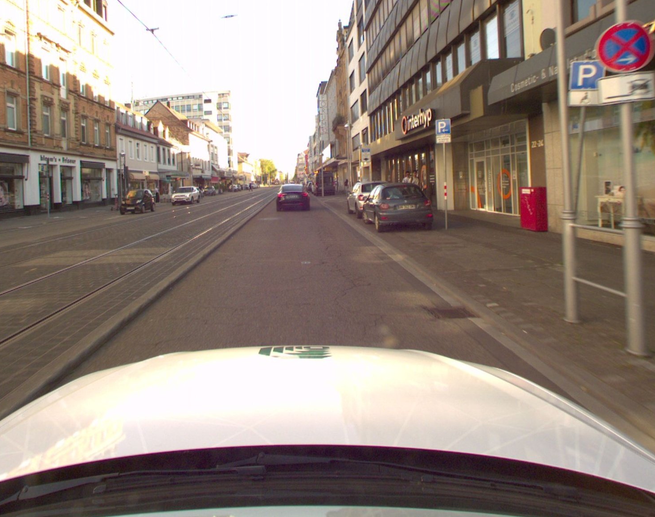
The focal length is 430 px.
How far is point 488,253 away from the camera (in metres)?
8.87

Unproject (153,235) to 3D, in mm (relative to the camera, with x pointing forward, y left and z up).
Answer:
(12889, 5360, 682)

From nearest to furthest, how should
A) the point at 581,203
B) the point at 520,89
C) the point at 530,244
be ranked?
the point at 520,89 < the point at 530,244 < the point at 581,203

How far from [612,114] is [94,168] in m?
36.1

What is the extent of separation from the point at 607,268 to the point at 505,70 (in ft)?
16.3

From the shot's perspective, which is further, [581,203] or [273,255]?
[581,203]

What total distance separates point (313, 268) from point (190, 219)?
12.1 meters

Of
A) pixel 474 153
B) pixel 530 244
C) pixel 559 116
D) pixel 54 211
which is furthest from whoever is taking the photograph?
pixel 54 211

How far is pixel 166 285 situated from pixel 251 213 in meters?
14.8

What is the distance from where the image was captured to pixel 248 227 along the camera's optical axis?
49.5ft

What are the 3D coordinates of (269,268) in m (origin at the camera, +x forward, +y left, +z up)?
(7.94, 1.08, -0.16)

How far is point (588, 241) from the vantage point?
9.54m

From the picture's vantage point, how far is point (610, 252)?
27.0 ft

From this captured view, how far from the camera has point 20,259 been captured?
911 centimetres

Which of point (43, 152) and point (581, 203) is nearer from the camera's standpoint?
point (581, 203)

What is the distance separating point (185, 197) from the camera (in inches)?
1424

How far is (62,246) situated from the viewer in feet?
36.8

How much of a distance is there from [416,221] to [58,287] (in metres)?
9.23

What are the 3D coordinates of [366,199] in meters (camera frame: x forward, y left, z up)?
(14.82, -1.29, 2.01)

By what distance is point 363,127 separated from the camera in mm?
37456

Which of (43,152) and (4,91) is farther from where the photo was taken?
(43,152)

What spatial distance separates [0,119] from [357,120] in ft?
93.3

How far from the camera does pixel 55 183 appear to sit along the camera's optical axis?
2829cm
